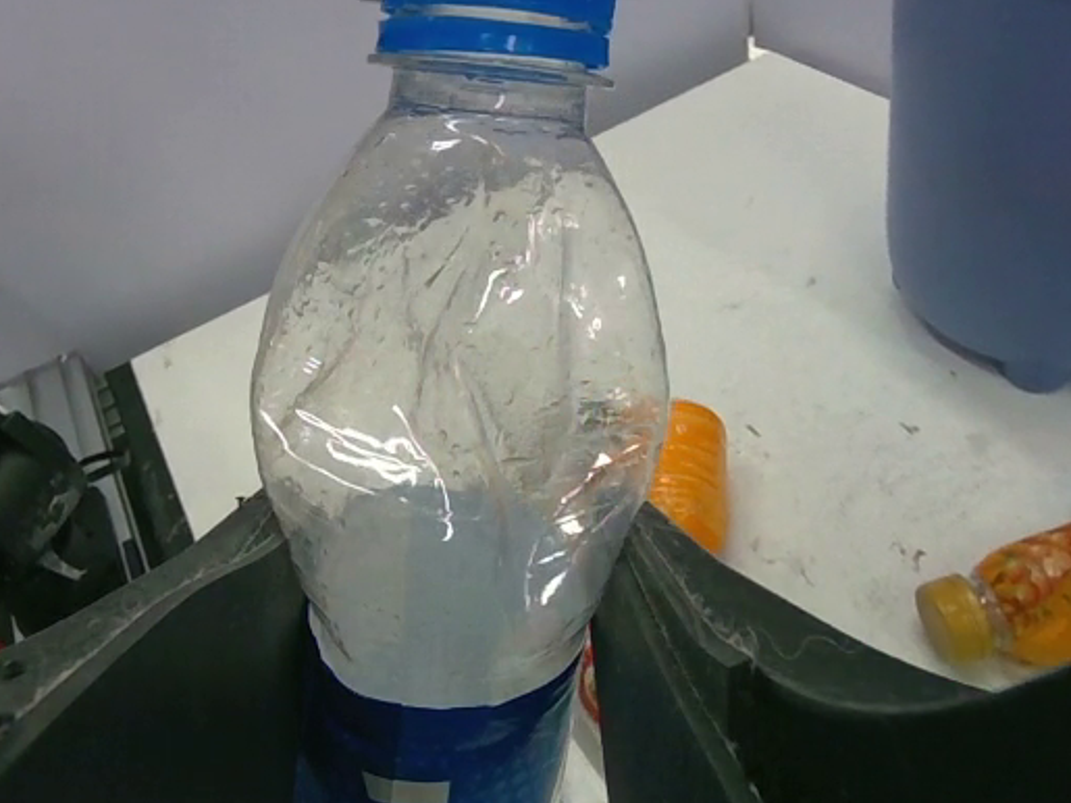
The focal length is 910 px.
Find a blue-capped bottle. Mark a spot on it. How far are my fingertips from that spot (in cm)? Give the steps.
Where the fingertips would meet: pixel (451, 509), depth ≈ 14.9 cm
Blue-capped bottle: pixel (458, 379), depth ≈ 10.7 cm
Forward = object depth - fingertip depth = 10.7 - 14.9 = -4.2 cm
Right of the fingertips ≈ 0.2 cm
Down from the fingertips ≈ -2.0 cm
Straight-line distance = sqrt(forward^2 + right^2 + down^2) = sqrt((-4.2)^2 + 0.2^2 + (-2.0)^2) = 4.7 cm
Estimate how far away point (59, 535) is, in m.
0.53
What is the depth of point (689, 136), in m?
0.84
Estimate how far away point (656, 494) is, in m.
0.48
